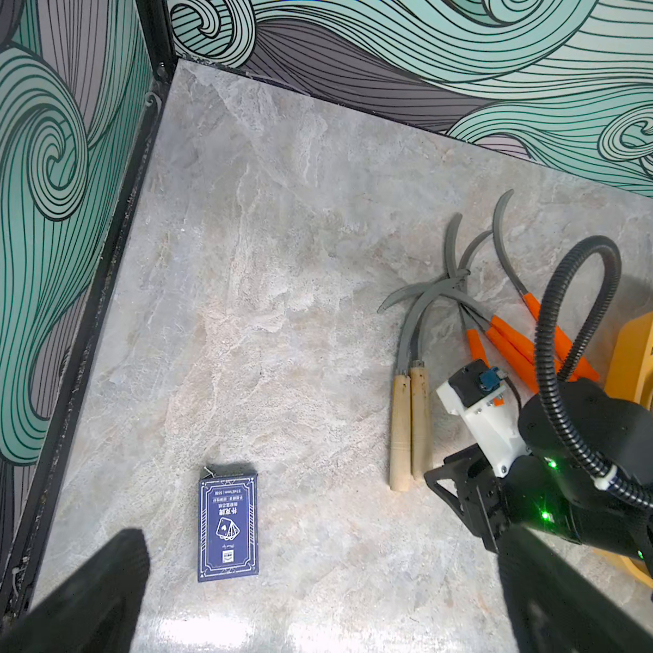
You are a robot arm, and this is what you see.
- how far forward along the tool axis is the blue card box seen at (228, 529) relative to the finger tips
- About 18.8 centimeters
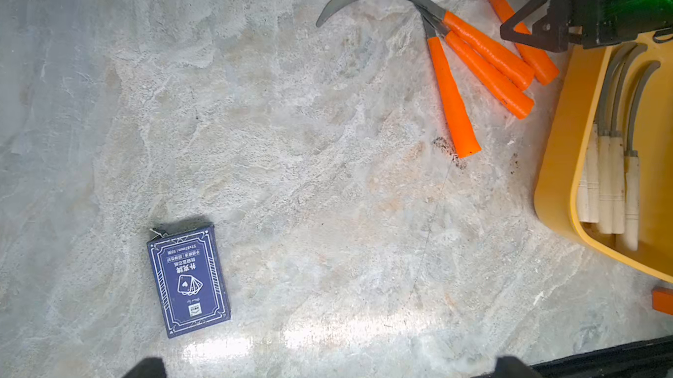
- how far forward along the tool axis is the blue card box seen at (189, 281) relative to the finger tips
- About 18.6 centimeters
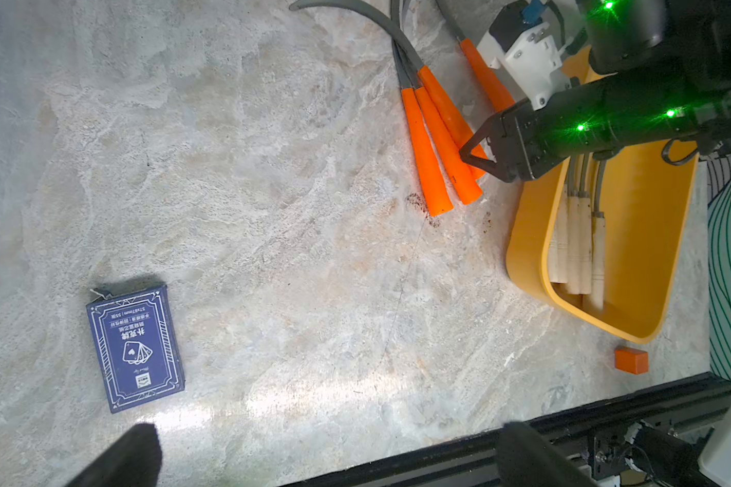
- how far forward along the tool axis is the blue card box seen at (135, 346) relative to the finger tips
- About 16.6 centimeters
